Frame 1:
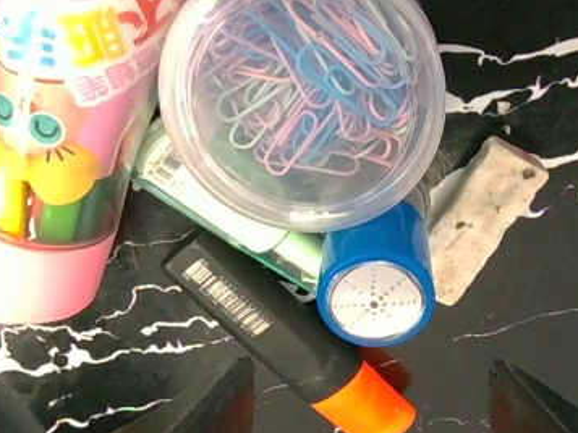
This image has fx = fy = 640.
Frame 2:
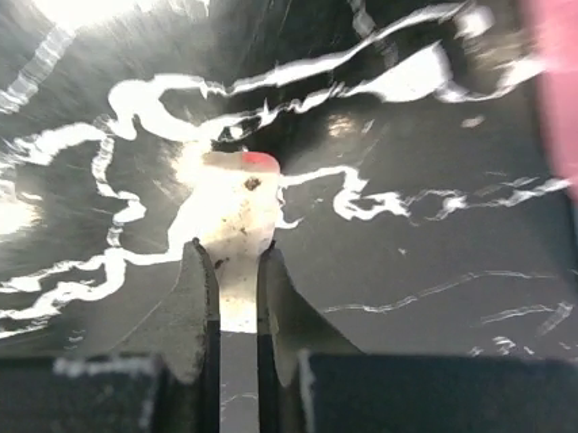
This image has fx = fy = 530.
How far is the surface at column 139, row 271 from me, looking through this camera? Approx. 7.5 inches.
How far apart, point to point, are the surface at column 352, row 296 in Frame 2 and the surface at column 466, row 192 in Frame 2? Approx. 2.2 inches.
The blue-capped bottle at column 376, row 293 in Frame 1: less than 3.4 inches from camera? Nope.
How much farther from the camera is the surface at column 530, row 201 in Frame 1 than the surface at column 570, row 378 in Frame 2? 5.9 inches.
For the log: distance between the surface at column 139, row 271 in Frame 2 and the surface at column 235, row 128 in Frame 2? Approx. 2.8 inches.
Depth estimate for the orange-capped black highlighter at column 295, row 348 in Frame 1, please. Approx. 8.4 inches.
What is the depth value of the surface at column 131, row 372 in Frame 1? Approx. 9.7 inches.
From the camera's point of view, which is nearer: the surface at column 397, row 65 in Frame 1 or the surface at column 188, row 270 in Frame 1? The surface at column 397, row 65 in Frame 1.
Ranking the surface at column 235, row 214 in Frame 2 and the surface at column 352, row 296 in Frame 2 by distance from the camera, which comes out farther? The surface at column 352, row 296 in Frame 2.
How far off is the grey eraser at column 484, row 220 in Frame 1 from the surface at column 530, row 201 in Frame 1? Approx. 0.6 inches.
